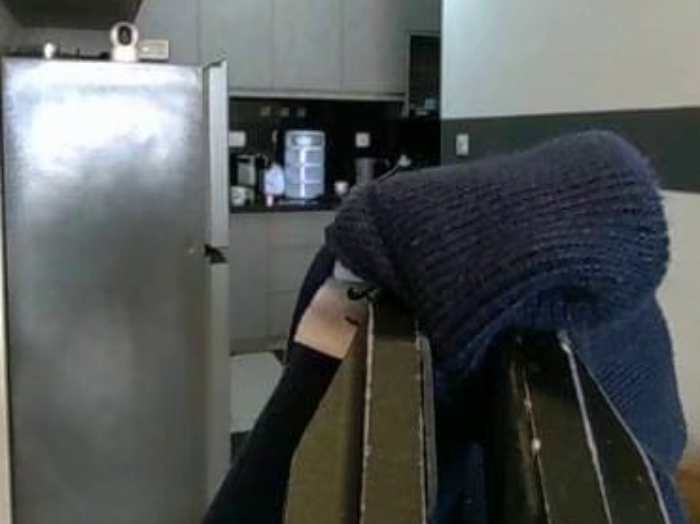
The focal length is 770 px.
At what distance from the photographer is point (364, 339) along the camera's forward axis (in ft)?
0.28

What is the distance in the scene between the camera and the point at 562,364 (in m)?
0.08

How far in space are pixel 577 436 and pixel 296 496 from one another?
28mm

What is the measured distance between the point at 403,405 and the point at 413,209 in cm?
2.7

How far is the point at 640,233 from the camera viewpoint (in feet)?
0.30

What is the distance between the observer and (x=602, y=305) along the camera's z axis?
8.9cm

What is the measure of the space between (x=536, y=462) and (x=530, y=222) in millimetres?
29

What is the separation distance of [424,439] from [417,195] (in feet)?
0.11

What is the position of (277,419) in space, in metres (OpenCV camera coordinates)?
(-0.011, 0.024, 0.123)

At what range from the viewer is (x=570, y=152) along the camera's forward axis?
3.88 inches

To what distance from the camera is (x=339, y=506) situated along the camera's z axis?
72 millimetres

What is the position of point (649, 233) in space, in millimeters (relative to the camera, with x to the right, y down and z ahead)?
(36, -3, 91)

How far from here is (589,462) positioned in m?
0.07

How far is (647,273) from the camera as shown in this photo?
9.0cm

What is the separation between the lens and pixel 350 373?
3.30 inches

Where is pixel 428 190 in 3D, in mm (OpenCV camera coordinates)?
(10, -9, 97)

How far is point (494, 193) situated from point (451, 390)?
24 mm
